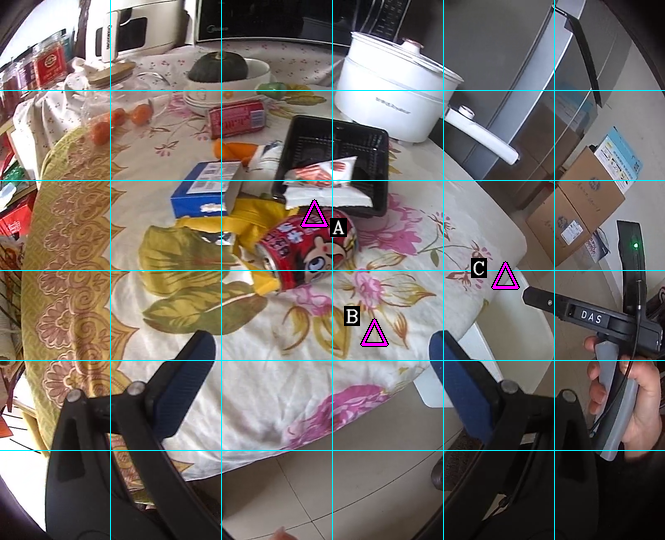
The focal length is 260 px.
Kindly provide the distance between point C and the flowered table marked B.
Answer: 24.7 centimeters.
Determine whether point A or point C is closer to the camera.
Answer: Point A.
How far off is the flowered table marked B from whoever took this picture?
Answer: 22.8 centimeters.
